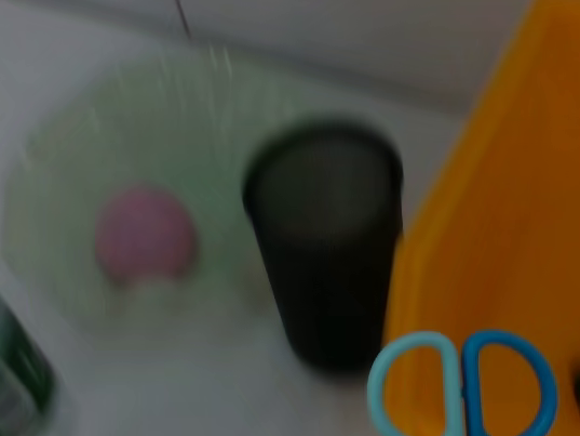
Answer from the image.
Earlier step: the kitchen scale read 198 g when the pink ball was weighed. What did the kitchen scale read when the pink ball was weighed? The kitchen scale read 198 g.
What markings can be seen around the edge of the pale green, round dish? Short, pale streaks
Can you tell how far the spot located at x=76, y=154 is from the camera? 26.0in
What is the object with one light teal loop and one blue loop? A pair of scissors
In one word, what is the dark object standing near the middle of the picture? Cup
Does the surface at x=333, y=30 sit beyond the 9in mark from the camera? Yes
